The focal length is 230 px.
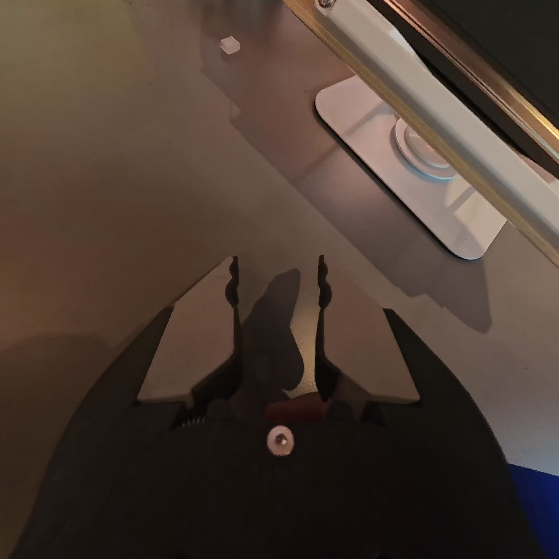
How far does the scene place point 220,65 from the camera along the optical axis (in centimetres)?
22.0

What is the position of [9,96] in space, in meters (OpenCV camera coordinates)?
(-0.184, -0.125, 0.160)

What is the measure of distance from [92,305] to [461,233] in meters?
0.30

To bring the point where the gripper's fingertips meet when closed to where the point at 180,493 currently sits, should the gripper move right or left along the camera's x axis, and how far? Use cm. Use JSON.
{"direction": "left", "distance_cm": 1.7}

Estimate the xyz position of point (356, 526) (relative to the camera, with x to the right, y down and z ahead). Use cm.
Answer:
(1.3, 4.1, 3.9)

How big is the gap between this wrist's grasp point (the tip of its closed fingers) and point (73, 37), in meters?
0.25

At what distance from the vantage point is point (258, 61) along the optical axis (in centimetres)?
23.5

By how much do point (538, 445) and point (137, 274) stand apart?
314 millimetres

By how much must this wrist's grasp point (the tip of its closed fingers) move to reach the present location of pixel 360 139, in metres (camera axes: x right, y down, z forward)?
(0.081, -0.124, 0.079)

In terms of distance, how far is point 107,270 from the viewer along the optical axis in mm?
142

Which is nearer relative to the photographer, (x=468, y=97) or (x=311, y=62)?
(x=468, y=97)

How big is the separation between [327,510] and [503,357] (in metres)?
0.24

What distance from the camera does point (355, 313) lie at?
0.09m

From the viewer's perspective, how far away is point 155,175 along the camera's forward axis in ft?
0.56

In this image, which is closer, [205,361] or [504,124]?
[205,361]

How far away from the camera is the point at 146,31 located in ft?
0.69

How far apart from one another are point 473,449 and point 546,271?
0.31m

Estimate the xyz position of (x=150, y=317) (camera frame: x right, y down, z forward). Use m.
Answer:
(-0.077, 0.023, 0.140)

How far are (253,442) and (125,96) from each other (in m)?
0.25

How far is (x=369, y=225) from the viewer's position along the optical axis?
20.5 cm

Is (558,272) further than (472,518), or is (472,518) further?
(558,272)

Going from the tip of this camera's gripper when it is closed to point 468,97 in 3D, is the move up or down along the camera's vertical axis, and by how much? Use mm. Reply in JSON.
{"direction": "up", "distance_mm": 82}

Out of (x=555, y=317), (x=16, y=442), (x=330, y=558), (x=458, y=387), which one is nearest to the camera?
(x=330, y=558)

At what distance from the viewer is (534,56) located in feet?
0.37

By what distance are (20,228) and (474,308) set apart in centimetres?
33.4

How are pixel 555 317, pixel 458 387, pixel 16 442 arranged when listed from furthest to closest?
pixel 555 317, pixel 16 442, pixel 458 387

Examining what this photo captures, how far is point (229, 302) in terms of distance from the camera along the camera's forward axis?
9.6cm
